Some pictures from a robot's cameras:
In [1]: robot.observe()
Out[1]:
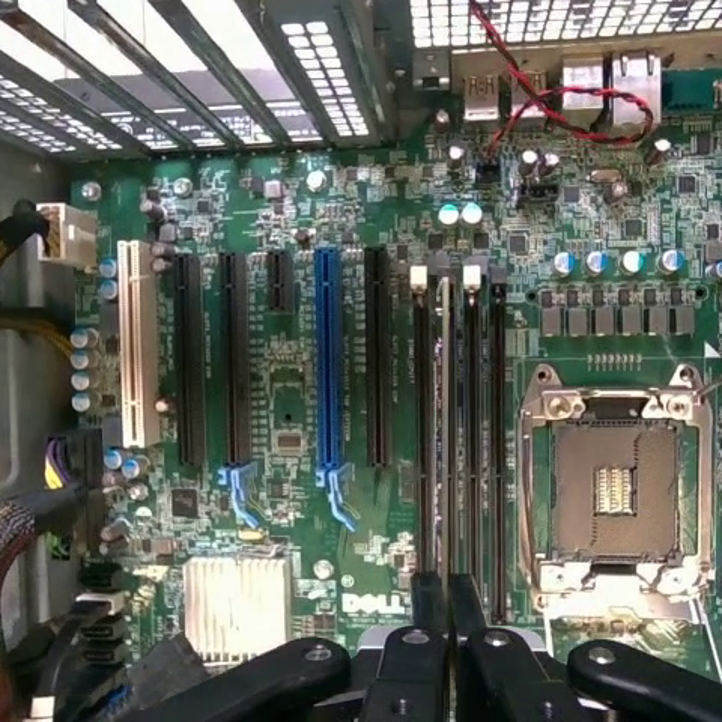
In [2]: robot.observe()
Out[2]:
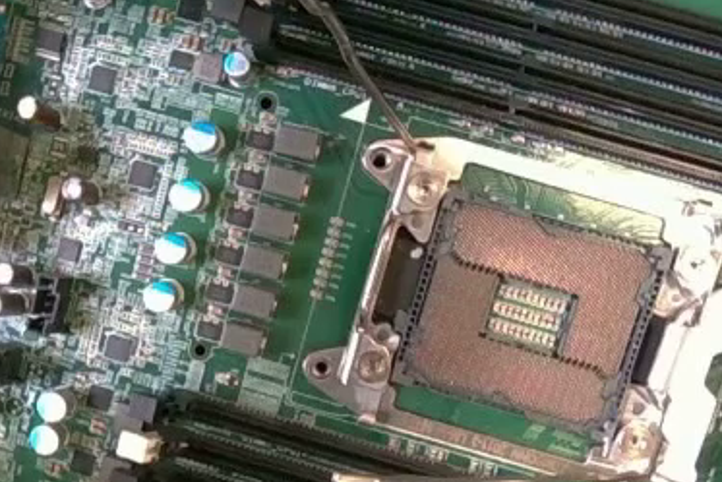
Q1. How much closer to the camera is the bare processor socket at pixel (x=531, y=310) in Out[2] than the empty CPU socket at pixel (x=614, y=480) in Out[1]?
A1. 44 mm

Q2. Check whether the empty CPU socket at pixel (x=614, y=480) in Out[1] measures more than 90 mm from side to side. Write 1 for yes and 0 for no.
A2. 0

